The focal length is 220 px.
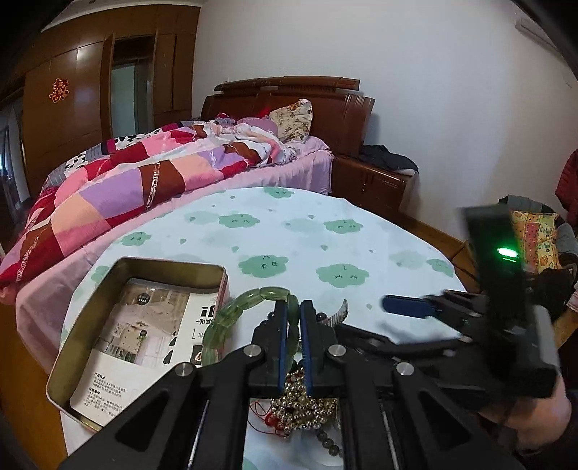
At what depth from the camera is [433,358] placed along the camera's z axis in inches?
4.06

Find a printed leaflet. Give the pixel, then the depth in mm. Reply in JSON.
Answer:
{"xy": [144, 332], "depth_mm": 190}

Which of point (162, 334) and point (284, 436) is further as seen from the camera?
point (162, 334)

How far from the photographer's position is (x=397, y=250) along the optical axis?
1.117 feet

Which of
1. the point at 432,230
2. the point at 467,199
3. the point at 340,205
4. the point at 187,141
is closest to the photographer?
the point at 340,205

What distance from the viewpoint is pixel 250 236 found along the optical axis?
0.35m

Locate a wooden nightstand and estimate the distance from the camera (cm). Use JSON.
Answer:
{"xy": [372, 180], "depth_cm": 132.3}

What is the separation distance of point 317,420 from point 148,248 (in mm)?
326

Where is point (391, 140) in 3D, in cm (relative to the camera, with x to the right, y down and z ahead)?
(76.3, -83.2, 143.5)

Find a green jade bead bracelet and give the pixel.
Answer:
[231,314]

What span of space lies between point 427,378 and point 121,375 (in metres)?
0.24

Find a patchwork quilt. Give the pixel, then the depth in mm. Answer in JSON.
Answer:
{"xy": [126, 188], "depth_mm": 614}

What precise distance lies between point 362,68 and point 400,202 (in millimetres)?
1130

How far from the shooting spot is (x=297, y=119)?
4.698 feet

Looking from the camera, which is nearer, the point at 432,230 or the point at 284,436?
the point at 284,436

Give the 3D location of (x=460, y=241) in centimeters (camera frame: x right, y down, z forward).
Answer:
(137.5, -6.1, 142.3)

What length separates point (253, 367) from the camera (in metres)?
0.07

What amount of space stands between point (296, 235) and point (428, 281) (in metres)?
0.22

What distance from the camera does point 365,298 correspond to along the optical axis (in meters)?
0.26

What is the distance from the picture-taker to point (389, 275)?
0.30 metres

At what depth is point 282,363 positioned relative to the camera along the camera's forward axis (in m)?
0.07
